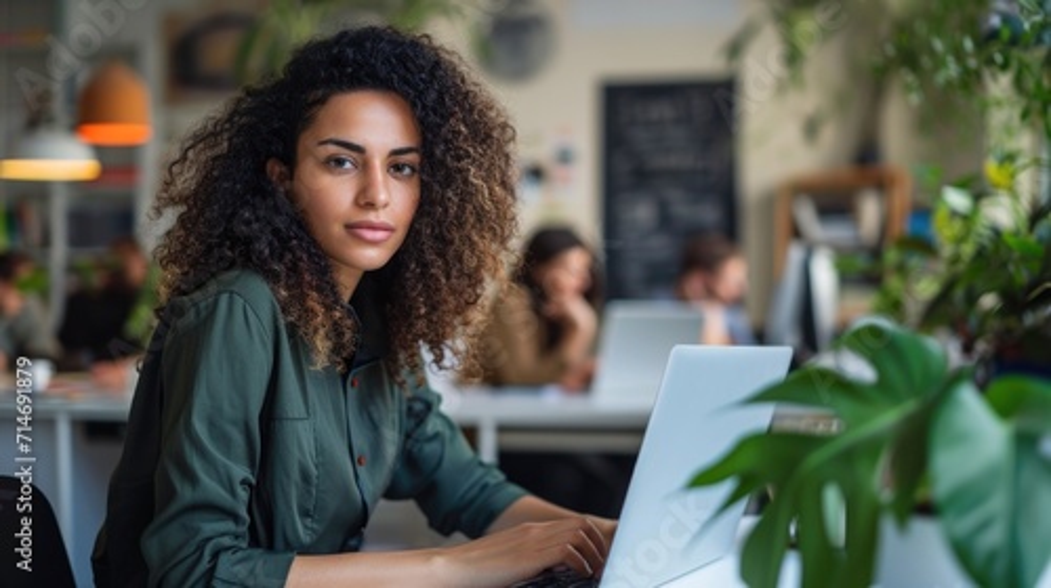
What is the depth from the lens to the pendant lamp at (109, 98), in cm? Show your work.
Edge pixels: (113, 60), (113, 146)
Real size across the line of sight ≈ 33.1 cm
Apparent size = 146 - 60 = 86 px
Focal length ≈ 1470 px
Depth = focal length · real size / apparent size = 1470 · 33.1 / 86 = 565.8 cm
